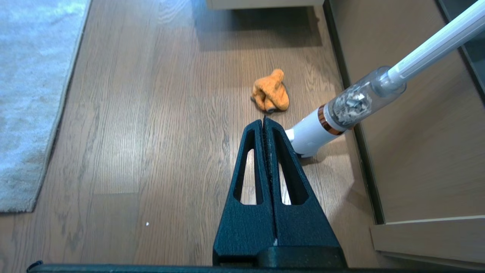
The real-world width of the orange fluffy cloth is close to 10.7 cm.
